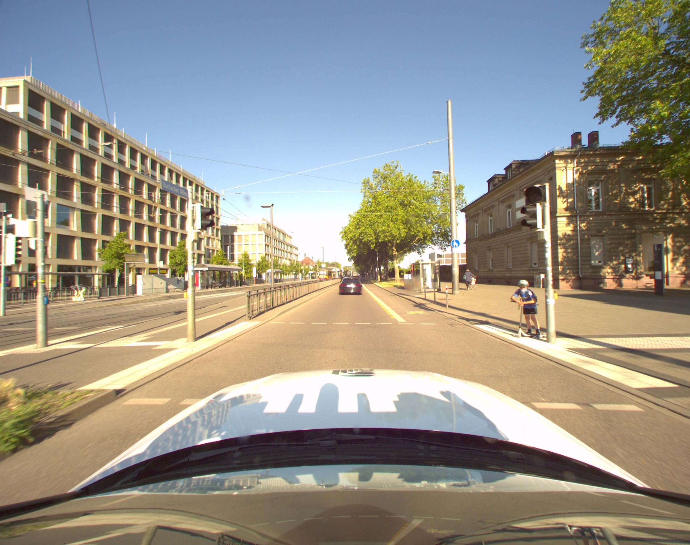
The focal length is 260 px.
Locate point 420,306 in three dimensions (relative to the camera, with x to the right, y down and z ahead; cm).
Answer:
(352, 172, 1280)

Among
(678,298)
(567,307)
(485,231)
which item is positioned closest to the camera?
(567,307)

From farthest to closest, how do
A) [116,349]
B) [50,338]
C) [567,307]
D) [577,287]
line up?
[577,287], [567,307], [50,338], [116,349]

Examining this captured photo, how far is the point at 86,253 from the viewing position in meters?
35.1

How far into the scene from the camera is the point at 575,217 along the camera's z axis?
1840 cm

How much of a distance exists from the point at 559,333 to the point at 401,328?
3892 mm

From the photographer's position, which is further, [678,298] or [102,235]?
[102,235]

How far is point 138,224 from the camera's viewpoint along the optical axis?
43625 mm

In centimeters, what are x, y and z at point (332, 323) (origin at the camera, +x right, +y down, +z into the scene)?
(-53, 162, 805)

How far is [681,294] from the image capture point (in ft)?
44.9

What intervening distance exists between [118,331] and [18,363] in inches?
117

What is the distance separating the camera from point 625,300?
12.1 m

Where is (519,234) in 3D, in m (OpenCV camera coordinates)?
(15.12, -3.23, 23.04)

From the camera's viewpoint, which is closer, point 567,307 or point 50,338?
point 50,338

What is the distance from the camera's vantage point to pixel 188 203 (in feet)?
19.3

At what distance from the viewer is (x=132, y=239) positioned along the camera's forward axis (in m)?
42.3

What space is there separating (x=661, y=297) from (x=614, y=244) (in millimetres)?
7121

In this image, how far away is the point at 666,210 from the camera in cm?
1797

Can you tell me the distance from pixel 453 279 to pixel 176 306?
3537cm

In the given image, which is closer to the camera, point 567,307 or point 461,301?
point 567,307

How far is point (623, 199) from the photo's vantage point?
18.4 m

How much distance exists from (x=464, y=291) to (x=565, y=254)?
7.42 metres

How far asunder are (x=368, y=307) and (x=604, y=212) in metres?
18.9
